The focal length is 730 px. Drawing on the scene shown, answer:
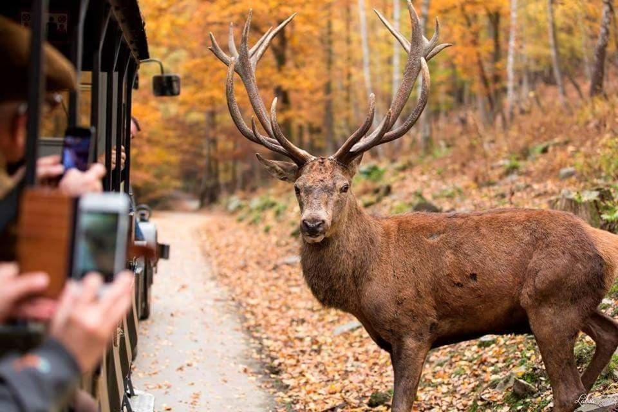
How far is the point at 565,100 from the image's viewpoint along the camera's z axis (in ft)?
58.1

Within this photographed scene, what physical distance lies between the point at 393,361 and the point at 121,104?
3.13 metres

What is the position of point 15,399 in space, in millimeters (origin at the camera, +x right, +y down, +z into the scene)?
(-857, 564, 2125)

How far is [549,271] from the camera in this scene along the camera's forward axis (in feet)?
18.3

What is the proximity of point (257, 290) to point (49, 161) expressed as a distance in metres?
11.3

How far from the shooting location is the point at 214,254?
19250 mm

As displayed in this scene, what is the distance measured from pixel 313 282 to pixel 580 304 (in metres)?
2.18

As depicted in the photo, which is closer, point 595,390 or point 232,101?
point 595,390

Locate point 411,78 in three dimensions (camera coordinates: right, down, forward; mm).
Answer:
(1034, -1280, 7336)

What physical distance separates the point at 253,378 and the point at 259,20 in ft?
54.7

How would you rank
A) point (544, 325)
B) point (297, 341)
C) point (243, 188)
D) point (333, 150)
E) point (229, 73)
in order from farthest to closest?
point (243, 188), point (333, 150), point (297, 341), point (229, 73), point (544, 325)

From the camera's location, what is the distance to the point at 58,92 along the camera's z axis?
4.91m

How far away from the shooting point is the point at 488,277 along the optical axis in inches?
231

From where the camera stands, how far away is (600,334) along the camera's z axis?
593 centimetres

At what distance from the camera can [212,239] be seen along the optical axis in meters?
22.8

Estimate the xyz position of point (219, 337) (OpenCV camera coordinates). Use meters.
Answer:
(-1.29, 1.91, 10.57)

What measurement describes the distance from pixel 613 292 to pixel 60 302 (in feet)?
20.2

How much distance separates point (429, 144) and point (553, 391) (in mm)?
15957

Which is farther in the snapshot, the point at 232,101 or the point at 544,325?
the point at 232,101

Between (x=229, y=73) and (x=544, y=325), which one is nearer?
(x=544, y=325)

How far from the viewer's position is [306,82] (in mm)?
23672

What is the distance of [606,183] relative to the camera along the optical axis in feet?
31.4

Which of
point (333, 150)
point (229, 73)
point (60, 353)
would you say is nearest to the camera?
point (60, 353)
